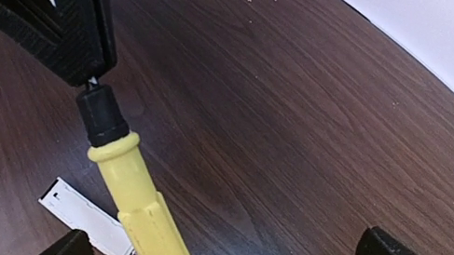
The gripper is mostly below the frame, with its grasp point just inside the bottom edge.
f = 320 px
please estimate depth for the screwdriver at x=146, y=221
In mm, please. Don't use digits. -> ninety-nine millimetres
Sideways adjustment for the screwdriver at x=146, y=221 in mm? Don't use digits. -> left twenty-seven millimetres
